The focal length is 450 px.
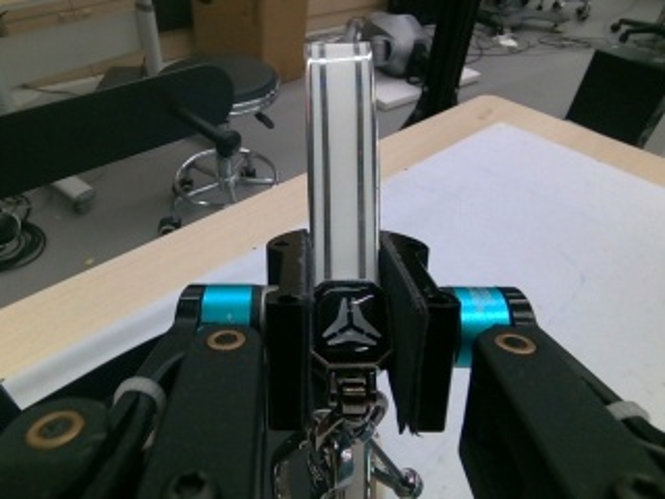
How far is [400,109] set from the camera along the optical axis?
2.133 metres

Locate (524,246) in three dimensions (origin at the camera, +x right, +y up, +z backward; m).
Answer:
(0.169, 0.003, -0.411)

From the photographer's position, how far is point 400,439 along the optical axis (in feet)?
0.880

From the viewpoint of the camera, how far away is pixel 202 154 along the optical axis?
1.456 m

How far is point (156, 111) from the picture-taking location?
0.510 ft

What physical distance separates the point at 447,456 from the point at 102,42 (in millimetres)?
1806

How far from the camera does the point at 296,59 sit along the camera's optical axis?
219.1 cm

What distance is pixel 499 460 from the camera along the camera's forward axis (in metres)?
0.064

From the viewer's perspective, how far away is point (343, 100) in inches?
3.85

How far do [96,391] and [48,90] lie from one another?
228.5 centimetres

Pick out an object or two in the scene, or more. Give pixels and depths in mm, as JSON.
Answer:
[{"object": "bar", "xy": [337, 156], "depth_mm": 94}]

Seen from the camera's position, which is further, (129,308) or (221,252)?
(221,252)

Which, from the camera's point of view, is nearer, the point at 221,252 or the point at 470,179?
the point at 221,252

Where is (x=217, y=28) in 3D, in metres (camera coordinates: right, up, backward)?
(-0.551, 1.055, -2.106)

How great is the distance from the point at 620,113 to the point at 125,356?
2165 mm

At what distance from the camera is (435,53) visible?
1369 mm

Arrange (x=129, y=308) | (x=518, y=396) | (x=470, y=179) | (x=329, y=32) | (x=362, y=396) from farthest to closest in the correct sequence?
(x=329, y=32) → (x=470, y=179) → (x=129, y=308) → (x=362, y=396) → (x=518, y=396)

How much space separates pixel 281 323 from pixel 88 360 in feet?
0.912
